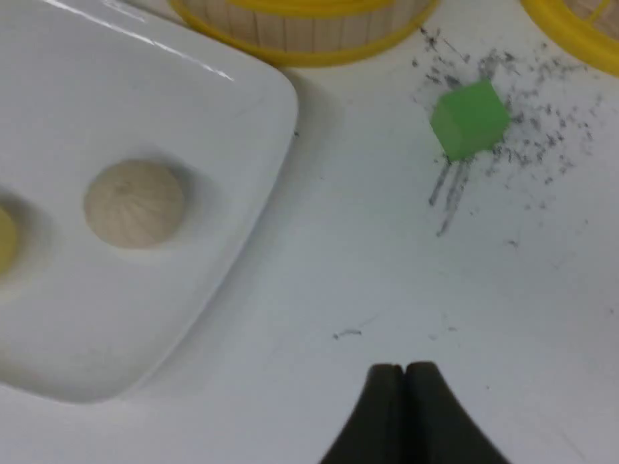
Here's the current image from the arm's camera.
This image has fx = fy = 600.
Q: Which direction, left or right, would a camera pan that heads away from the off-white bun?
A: right
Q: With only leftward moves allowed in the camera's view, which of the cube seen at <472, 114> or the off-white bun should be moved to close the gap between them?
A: the cube
